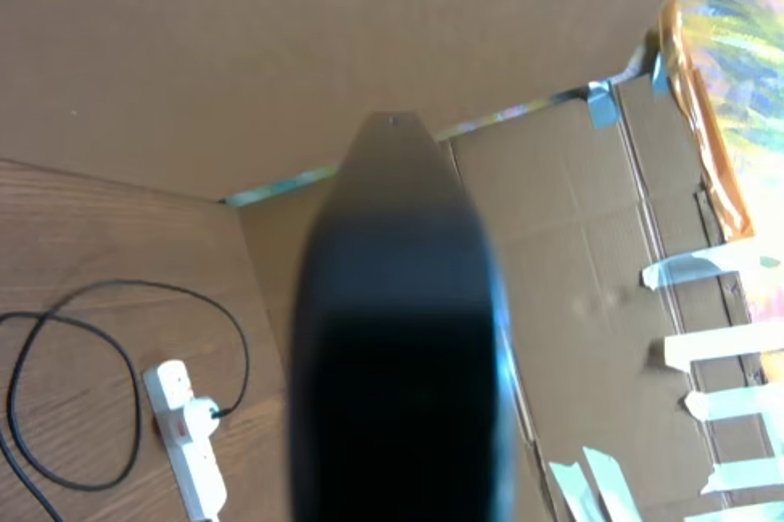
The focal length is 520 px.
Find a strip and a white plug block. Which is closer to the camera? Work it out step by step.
Strip: pixel (773, 335), depth ≈ 91.2 cm
White plug block: pixel (182, 411), depth ≈ 64.9 cm
Compare the depths: 64.9 < 91.2
Closer to the camera: white plug block
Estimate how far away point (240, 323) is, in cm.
94.3
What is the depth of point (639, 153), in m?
0.926
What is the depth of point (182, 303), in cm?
78.4
